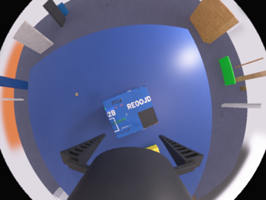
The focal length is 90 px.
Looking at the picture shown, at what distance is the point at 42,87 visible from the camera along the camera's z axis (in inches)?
10.87

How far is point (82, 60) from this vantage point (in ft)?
0.935

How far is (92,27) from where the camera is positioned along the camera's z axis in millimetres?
1133

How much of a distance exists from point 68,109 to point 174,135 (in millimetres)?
418

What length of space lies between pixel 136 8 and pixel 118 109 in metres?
2.218

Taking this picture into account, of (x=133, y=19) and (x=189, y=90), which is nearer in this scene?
(x=189, y=90)

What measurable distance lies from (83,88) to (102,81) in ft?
0.251

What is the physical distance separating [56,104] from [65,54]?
22.7cm

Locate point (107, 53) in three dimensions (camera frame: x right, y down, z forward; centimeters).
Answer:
(-9.6, -17.4, 28.8)

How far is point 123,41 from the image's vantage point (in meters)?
0.291

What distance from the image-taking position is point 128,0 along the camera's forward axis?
1173 millimetres

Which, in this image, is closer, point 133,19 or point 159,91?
point 159,91

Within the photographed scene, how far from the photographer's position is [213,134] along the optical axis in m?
1.157

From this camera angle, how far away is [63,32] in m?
1.114

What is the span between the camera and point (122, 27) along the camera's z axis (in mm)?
292

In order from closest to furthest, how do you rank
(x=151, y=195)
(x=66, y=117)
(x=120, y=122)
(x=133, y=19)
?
(x=151, y=195) < (x=120, y=122) < (x=66, y=117) < (x=133, y=19)

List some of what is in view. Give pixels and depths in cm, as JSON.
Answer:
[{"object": "box", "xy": [130, 112], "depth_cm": 22.2}]

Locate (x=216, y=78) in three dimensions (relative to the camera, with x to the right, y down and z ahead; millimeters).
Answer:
(1727, -444, 1182)
